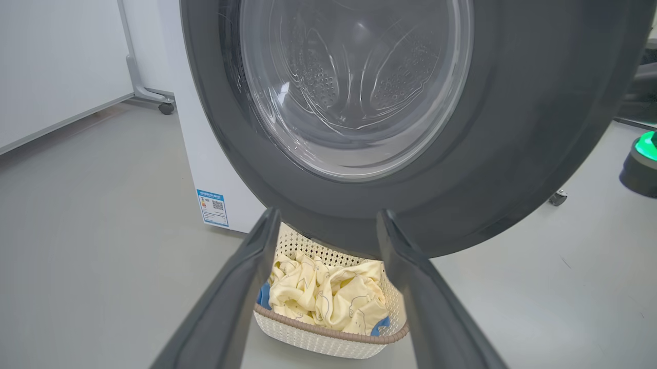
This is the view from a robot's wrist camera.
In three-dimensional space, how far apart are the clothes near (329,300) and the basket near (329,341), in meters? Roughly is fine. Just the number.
0.08
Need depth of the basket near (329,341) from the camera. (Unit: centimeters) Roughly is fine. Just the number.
37
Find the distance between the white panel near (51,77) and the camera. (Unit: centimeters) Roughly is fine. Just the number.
78
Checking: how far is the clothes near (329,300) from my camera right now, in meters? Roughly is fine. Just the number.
0.45
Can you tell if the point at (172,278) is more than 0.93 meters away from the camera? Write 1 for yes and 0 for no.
0
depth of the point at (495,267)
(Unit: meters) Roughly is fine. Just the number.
0.67
